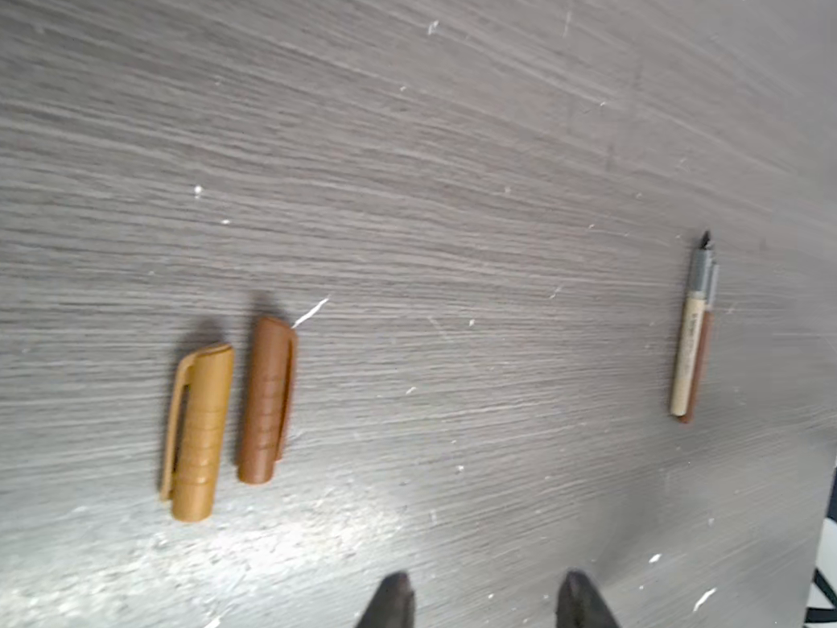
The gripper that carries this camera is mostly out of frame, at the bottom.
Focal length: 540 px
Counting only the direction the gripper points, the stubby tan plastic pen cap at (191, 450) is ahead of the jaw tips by 8.0 cm.
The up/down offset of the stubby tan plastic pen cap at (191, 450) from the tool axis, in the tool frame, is 3.6 cm down.
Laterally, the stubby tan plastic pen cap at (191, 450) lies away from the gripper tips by 9.7 cm to the left.
